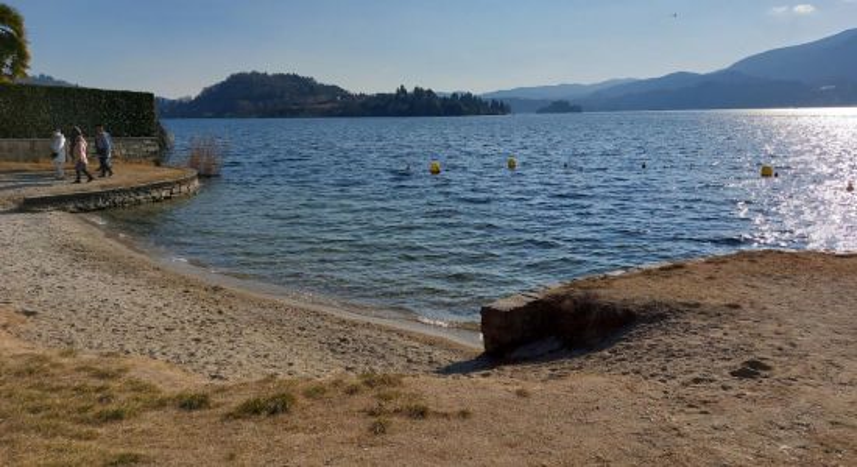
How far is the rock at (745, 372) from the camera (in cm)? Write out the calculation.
Edges: (730, 372), (761, 372)
Actual size ≈ 28.0 cm
Size in pixels = 761 − 730 = 31 px
Focal length ≈ 740 px
Distance from the camera = focal length × actual size ÷ size in pixels = 740 × 28.0 ÷ 31 = 668.4 cm
